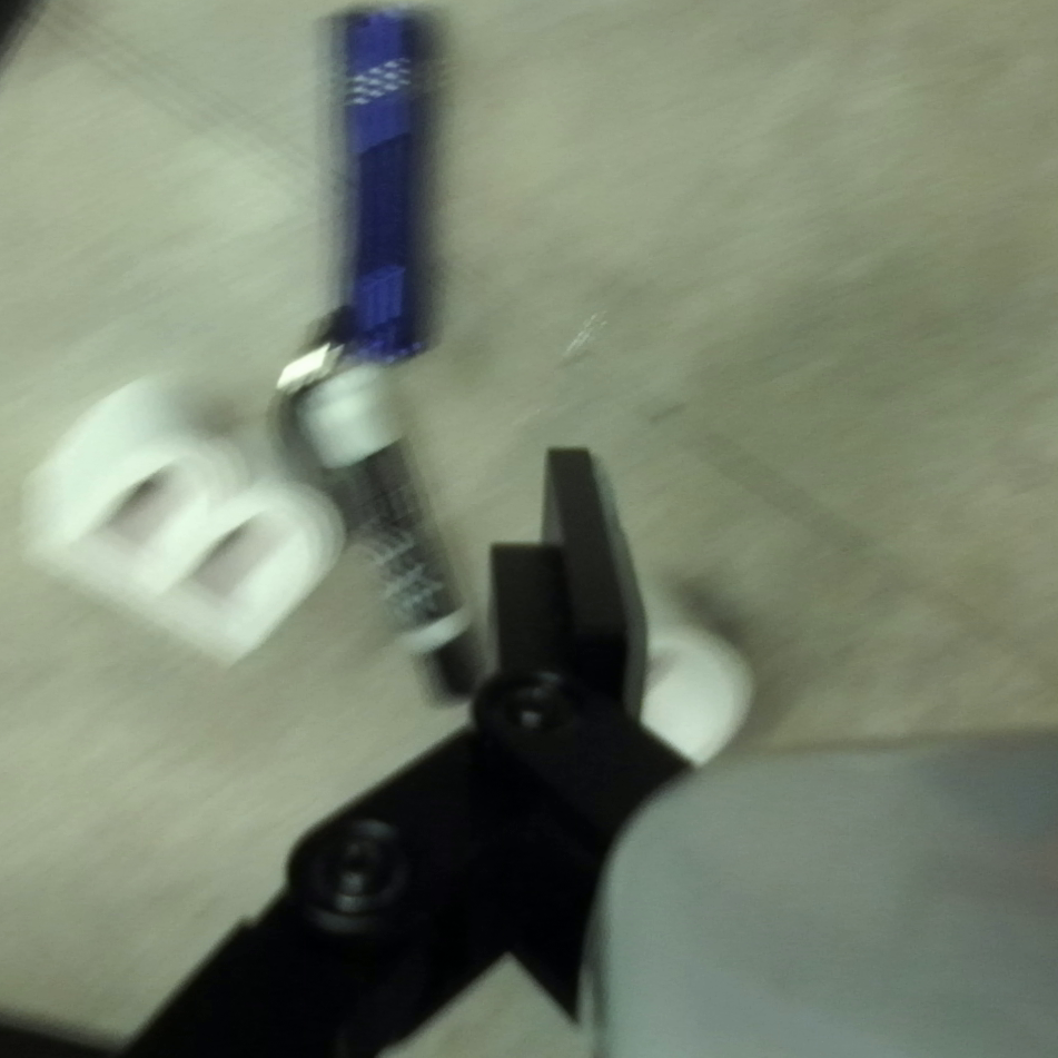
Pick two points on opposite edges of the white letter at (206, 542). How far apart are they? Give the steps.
True size ≈ 7.8 cm
Edge pixels: (59, 439), (297, 606)
Apparent size = sqrt((297 - 59)^2 + (606 - 439)^2) = 291 px
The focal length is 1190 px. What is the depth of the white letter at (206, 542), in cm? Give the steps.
Depth = focal length * true size / apparent size = 1190 * 7.8 / 291 = 31.9 cm
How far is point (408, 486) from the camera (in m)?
0.35
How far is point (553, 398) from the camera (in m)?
0.36
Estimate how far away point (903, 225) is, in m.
0.37
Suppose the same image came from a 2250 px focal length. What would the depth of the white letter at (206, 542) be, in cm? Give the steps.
Depth = focal length * true size / apparent size = 2250 * 7.8 / 291 = 60.3 cm
